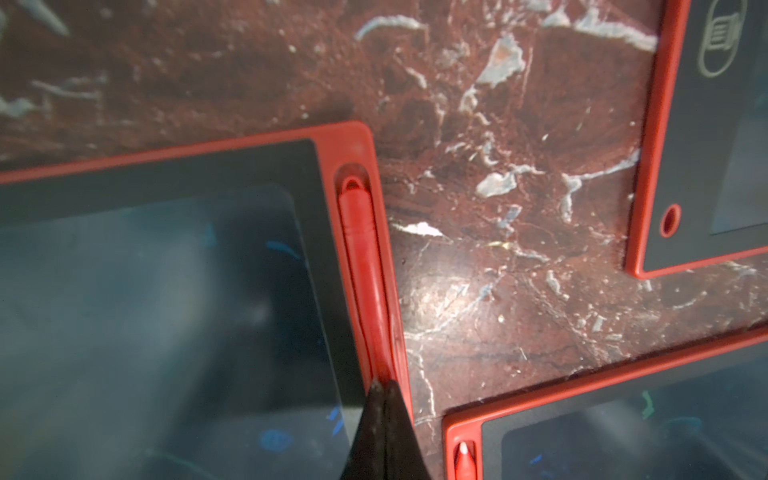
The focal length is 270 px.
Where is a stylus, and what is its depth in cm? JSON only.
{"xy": [361, 266], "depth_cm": 8.1}
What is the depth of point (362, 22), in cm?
6.7
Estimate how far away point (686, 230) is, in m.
0.10
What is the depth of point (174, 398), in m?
0.09
